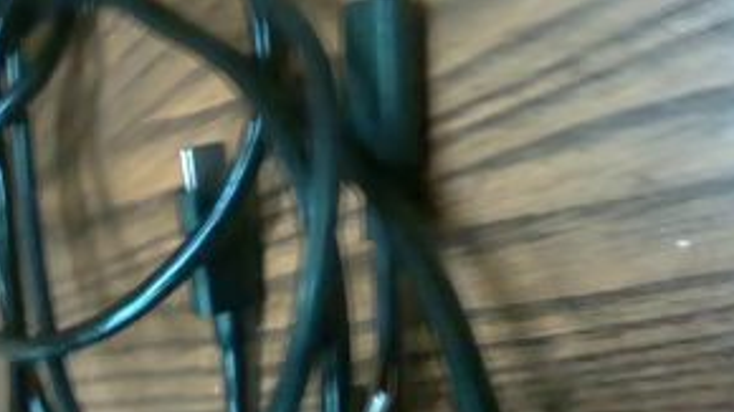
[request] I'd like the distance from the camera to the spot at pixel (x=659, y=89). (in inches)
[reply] Approx. 3.9 inches
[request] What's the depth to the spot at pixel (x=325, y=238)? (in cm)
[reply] Approx. 11.1 centimetres
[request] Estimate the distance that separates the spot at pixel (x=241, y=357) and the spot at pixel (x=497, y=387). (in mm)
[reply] Approx. 51 millimetres
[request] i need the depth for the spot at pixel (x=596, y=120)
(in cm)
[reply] Approx. 10.4 centimetres
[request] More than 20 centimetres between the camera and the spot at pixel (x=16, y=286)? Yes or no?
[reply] No
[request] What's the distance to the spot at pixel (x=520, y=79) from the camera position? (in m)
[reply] Approx. 0.109 metres
